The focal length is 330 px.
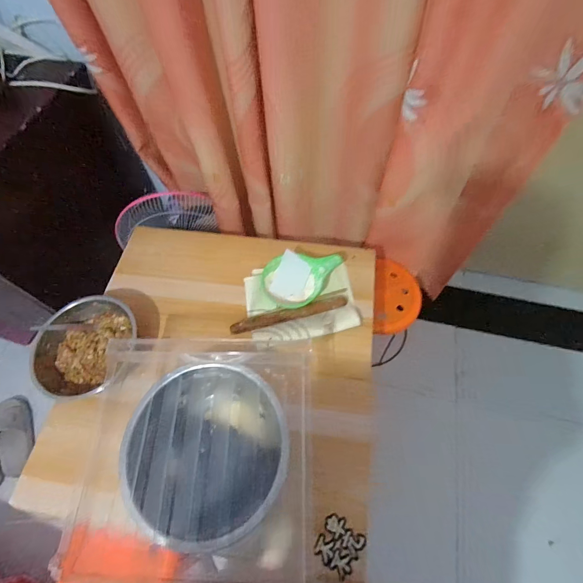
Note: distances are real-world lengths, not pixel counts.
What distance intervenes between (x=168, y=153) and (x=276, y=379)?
0.729m

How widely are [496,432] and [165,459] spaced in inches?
48.55

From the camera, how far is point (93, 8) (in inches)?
24.80

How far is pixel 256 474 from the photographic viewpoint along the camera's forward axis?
565 millimetres

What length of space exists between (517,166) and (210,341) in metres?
0.867

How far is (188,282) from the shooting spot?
968 millimetres

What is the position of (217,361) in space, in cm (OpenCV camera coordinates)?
(-14.8, 13.6, 65.4)

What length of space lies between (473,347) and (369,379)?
774 mm

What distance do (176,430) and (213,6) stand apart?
0.763m

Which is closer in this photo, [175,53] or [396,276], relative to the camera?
[175,53]

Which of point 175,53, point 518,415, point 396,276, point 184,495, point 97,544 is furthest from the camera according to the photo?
point 518,415

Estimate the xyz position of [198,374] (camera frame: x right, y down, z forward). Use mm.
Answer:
(-181, 159, 640)

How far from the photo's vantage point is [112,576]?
2.574 feet

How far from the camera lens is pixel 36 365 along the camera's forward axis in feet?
2.332

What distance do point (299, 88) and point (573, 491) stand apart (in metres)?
1.501

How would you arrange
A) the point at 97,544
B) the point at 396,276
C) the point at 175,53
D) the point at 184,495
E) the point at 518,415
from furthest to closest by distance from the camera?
the point at 518,415, the point at 396,276, the point at 97,544, the point at 175,53, the point at 184,495

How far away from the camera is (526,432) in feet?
4.075

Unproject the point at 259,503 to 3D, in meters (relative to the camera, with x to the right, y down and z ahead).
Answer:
(-0.053, 0.339, 0.545)

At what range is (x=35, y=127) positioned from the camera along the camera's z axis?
75.1 centimetres

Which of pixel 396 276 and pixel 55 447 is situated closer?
pixel 55 447

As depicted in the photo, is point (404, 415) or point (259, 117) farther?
point (404, 415)

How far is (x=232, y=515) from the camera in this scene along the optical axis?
53.9cm

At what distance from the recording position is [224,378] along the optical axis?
2.064 feet
